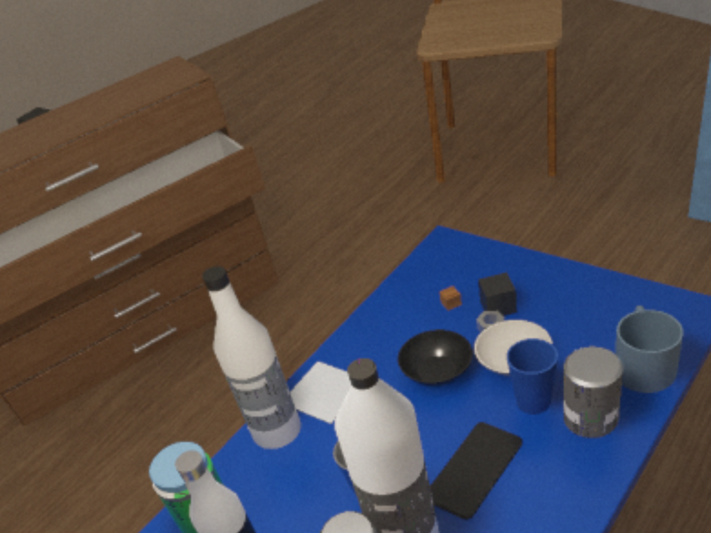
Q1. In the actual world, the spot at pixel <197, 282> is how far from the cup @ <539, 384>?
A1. 144.0cm

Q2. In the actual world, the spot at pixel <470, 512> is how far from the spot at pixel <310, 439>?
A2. 27.6cm

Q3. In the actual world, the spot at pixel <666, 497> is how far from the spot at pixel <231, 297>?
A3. 112.4cm

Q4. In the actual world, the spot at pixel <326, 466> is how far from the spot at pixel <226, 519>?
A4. 24.1cm

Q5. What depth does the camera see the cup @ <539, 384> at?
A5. 102.4cm

